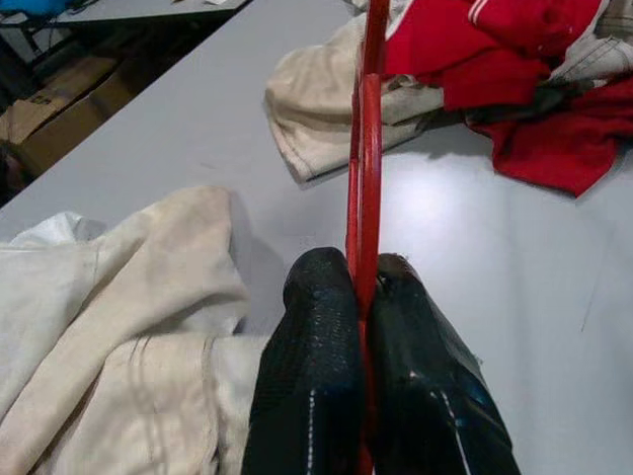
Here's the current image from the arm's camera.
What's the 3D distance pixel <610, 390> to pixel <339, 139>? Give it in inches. Around 11.7 in.
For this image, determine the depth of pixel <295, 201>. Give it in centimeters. Around 39.1 cm.
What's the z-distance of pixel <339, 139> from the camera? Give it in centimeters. Around 41.3 cm.
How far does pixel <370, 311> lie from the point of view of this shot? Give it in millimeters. Around 73 mm.
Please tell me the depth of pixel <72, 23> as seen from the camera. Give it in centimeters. Around 106.6 cm.
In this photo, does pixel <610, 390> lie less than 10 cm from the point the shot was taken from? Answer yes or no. No.
